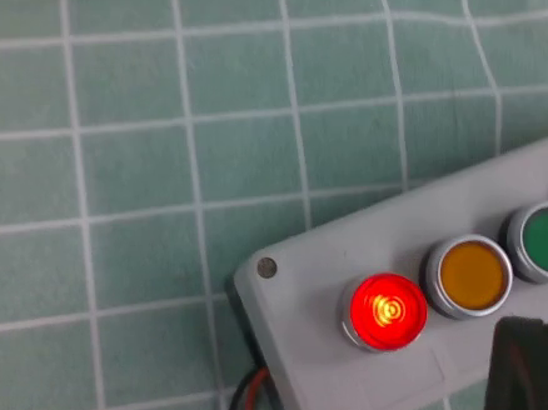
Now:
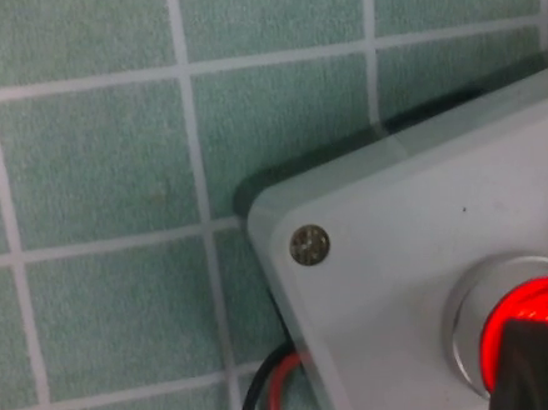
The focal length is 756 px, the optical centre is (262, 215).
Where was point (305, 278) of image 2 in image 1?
[265, 284]
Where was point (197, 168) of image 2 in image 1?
[204, 262]
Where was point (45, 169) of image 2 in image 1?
[115, 260]
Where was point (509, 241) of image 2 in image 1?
[368, 270]
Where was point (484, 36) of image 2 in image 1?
[370, 193]
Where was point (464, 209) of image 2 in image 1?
[344, 252]
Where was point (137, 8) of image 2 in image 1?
[173, 172]
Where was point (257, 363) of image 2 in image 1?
[238, 387]
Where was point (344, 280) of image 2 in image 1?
[285, 286]
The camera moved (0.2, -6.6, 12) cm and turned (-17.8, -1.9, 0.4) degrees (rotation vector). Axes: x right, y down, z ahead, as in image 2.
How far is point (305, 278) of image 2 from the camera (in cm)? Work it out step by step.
Match in image 1: (265, 284)
Lens distortion: small
Corrected for the turn = (265, 284) rotated by (17.8, 1.9, -0.4) degrees = (290, 46)
Parallax in y = 46 - 278 = -232 px
Pixels from centre = 46 - 215 = -169 px
Depth = (focal length × move down - pixels from centre × move ahead) / parallax = (756 × (-6.6) - (-169) × 12) / (-232) = (-4989.6 - (-2028)) / (-232) = -2961.6 / (-232) = 12.8 cm
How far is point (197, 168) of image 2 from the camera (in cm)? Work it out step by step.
Match in image 1: (204, 262)
Lens distortion: small
Corrected for the turn = (204, 262) rotated by (17.8, 1.9, -0.4) degrees = (228, 24)
Parallax in y = 24 - 168 = -144 px
Pixels from centre = 24 - 215 = -191 px
Depth = (focal length × move down - pixels from centre × move ahead) / parallax = (756 × (-6.6) - (-191) × 12) / (-144) = (-4989.6 - (-2292)) / (-144) = -2697.6 / (-144) = 18.7 cm
